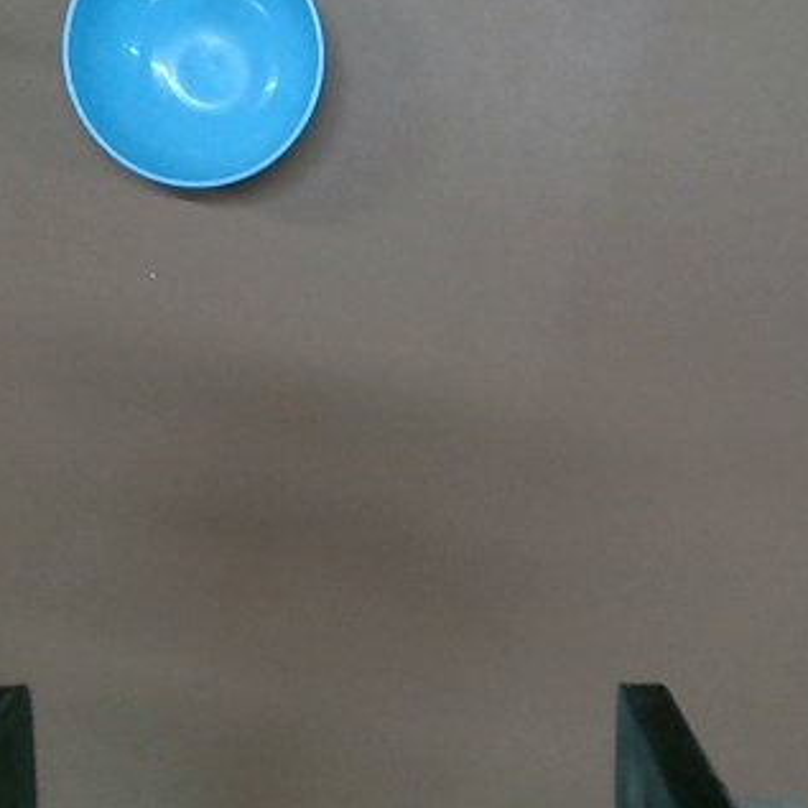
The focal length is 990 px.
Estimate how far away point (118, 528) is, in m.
0.598
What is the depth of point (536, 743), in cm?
61.7
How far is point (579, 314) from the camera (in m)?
0.576
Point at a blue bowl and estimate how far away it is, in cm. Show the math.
Location: (192, 26)
Edges: (64, 53), (322, 53)
Apparent size = 322 − 64 = 258 px
Real size ≈ 13.4 cm
Distance from the camera = focal length × real size / apparent size = 990 × 13.4 / 258 = 51.4 cm
